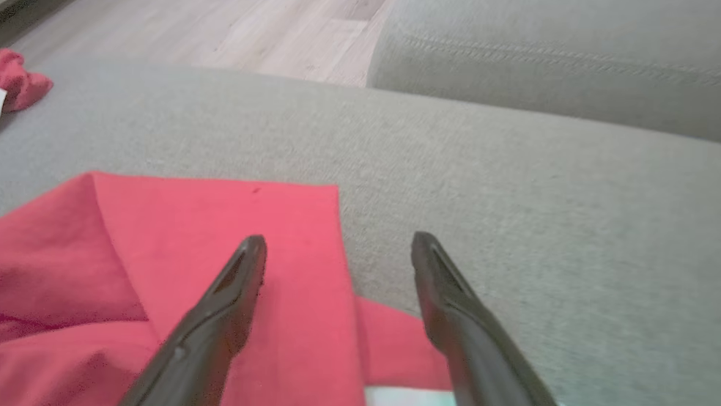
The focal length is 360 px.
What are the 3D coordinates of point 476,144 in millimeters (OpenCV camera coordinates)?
(70, -35, 226)

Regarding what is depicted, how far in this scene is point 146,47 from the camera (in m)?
1.18

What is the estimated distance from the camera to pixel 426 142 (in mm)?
230

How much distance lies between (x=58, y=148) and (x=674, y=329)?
1.305 feet

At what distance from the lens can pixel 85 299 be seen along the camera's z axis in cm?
11.3

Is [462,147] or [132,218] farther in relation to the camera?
[462,147]

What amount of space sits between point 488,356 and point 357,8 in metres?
1.22

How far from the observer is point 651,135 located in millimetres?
222

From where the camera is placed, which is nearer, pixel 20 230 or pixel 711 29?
pixel 20 230

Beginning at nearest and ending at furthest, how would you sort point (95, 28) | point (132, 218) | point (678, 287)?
point (132, 218) → point (678, 287) → point (95, 28)

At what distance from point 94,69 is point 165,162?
0.768ft

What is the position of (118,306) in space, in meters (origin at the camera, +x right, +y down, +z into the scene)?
(-0.083, 0.035, 0.115)

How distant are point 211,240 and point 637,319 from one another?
16.8cm

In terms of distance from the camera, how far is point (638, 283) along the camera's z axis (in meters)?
0.16

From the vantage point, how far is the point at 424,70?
0.39m

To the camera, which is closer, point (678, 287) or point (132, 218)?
point (132, 218)

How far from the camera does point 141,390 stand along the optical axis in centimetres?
5.8

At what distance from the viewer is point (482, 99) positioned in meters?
0.37

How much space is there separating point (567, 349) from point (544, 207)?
0.234 feet

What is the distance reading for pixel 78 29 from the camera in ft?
4.45

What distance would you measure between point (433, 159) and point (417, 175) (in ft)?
0.06

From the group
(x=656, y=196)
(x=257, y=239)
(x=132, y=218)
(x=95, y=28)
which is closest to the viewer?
(x=257, y=239)

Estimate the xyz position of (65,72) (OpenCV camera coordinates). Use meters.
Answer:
(-0.326, -0.145, 0.373)
